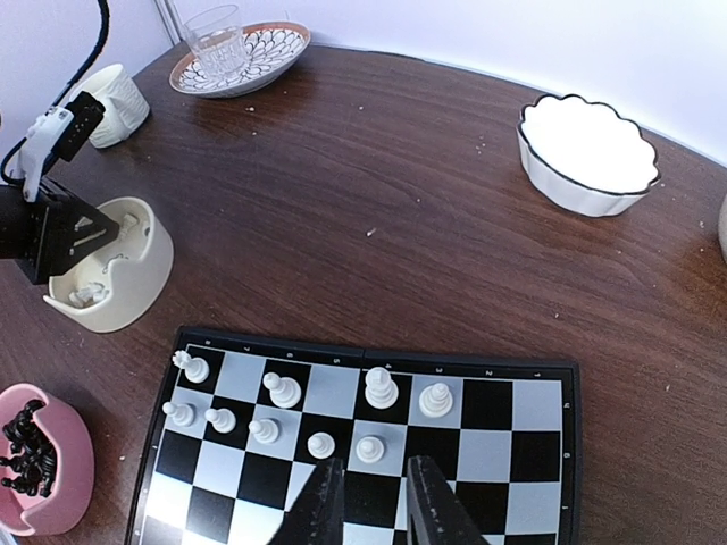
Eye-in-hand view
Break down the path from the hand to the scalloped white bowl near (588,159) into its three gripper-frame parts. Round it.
0.21 m right; 0.06 m up; 0.28 m forward
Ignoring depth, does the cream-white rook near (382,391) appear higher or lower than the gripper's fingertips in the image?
higher
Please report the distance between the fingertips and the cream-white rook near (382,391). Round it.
0.12 m
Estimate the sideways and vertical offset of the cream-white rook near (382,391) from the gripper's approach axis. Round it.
0.01 m right; 0.06 m down
